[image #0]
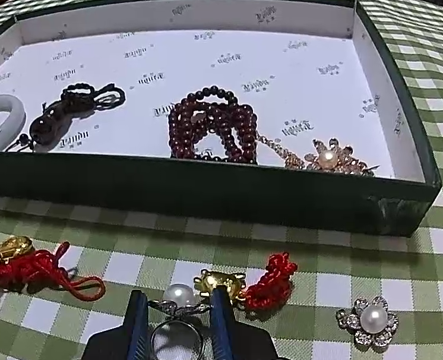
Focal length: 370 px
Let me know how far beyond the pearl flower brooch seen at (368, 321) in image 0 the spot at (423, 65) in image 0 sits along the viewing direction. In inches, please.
About 5.6 inches further away.
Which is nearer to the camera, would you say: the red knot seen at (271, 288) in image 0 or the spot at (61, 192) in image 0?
It looks like the red knot seen at (271, 288) in image 0 is nearer.
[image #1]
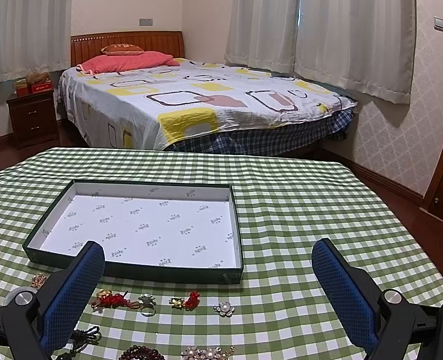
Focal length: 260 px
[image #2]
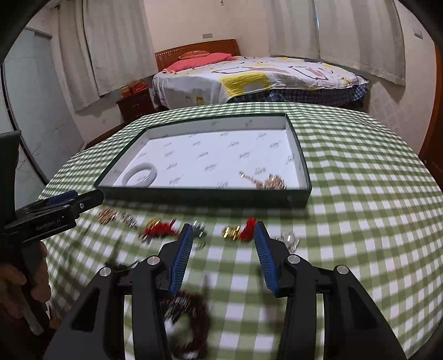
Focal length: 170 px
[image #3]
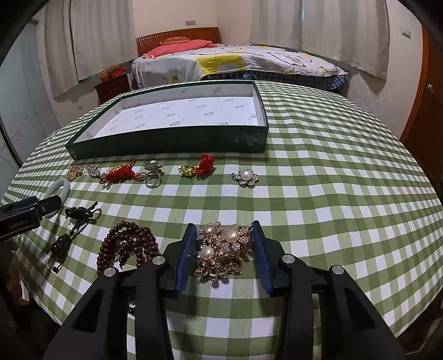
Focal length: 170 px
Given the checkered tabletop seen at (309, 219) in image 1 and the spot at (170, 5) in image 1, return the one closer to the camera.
The closer one is the checkered tabletop seen at (309, 219) in image 1.
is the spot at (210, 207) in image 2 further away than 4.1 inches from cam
yep
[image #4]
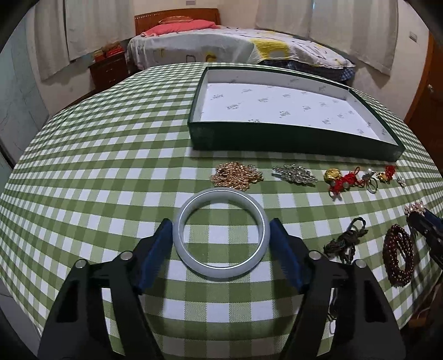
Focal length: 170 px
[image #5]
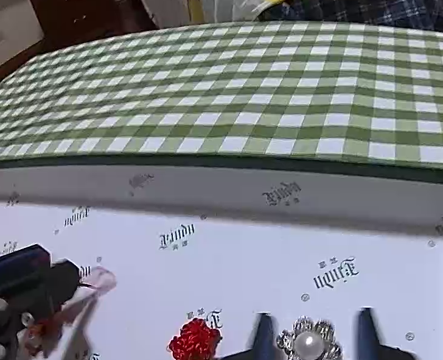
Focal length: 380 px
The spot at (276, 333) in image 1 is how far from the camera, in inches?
It's about 10.3 inches away.
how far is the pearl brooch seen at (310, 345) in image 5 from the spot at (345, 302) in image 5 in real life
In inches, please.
Around 0.9 inches, point to point.
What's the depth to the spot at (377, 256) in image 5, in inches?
5.6 inches, roughly.
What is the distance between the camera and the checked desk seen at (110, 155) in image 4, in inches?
Close to 6.8 inches.
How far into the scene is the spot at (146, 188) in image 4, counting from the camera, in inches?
5.7 inches, roughly.
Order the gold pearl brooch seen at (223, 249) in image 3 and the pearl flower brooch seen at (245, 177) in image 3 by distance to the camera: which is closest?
The gold pearl brooch.
